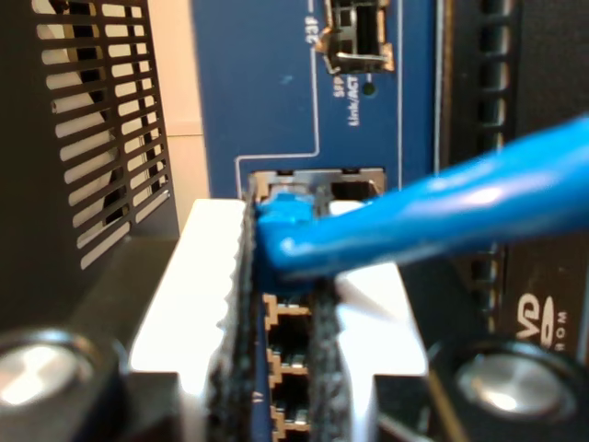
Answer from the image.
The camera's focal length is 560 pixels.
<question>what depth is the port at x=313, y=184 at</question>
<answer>11 centimetres.</answer>
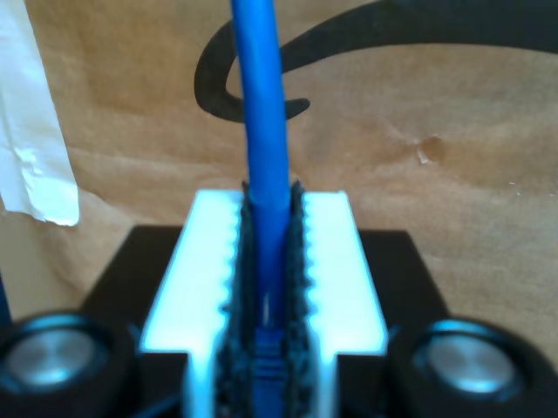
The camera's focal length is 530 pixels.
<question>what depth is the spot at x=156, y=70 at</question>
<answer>25 centimetres.</answer>
